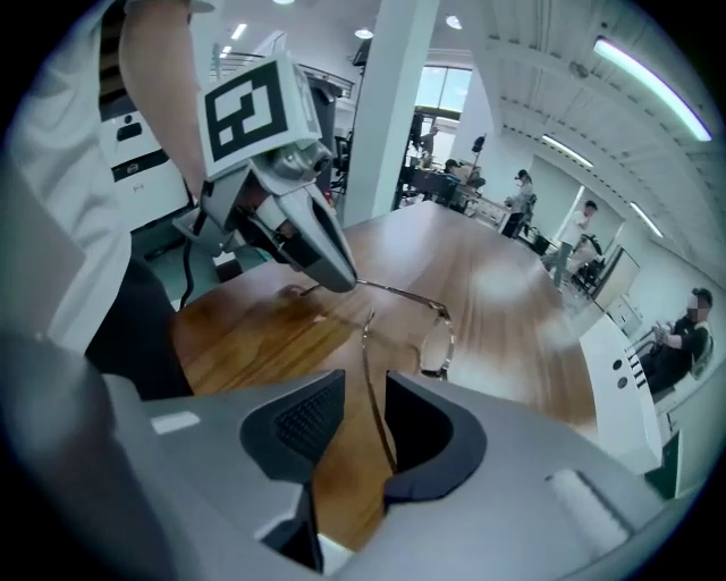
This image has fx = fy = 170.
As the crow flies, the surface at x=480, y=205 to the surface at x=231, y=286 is 551.2 centimeters.
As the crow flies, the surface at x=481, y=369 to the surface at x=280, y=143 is 27.1 centimeters.
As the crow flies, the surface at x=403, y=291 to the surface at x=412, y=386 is 15.9 centimeters.
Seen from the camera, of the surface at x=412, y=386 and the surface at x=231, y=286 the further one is the surface at x=231, y=286.
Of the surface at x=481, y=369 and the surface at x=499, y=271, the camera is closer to the surface at x=481, y=369.
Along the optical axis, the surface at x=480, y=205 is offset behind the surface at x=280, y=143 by 387.4 centimeters.
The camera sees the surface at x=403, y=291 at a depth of 23.6 centimeters.
